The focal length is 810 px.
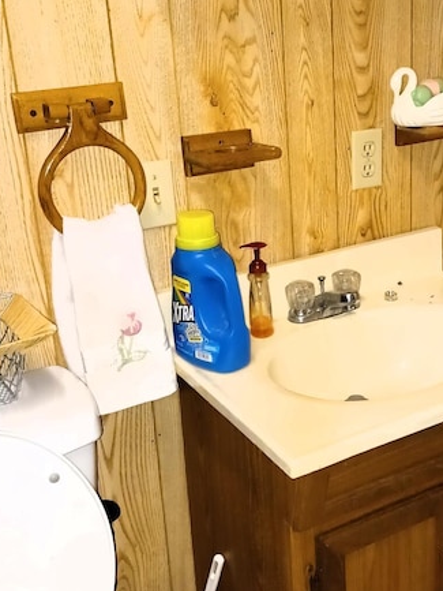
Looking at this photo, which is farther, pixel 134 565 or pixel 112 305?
pixel 134 565

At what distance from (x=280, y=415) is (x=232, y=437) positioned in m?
0.16

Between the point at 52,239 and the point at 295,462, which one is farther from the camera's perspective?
the point at 52,239

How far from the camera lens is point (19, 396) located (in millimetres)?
1311

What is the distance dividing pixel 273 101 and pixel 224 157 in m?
0.17

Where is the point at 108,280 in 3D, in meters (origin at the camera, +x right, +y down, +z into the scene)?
(-0.19, -0.03, 1.39)

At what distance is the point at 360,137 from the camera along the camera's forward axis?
161 cm

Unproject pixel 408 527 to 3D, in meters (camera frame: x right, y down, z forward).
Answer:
(0.31, 0.38, 1.31)

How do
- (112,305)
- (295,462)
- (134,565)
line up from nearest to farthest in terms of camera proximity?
1. (295,462)
2. (112,305)
3. (134,565)

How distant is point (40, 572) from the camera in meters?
1.22

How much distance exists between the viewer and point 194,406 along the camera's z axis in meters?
1.50

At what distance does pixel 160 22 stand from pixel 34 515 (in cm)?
82

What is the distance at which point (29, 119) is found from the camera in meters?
1.34

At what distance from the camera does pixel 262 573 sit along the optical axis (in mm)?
1368

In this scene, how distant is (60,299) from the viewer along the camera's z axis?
1.40 meters

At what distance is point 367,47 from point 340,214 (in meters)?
0.34

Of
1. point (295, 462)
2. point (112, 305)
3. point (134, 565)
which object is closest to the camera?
point (295, 462)

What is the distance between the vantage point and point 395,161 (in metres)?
1.67

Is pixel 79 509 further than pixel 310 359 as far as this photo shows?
No

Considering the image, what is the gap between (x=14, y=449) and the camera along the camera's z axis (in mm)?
1186

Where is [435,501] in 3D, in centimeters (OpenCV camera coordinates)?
(35, 34, 132)

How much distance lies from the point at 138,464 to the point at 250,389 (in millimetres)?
383

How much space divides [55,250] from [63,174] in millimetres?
136
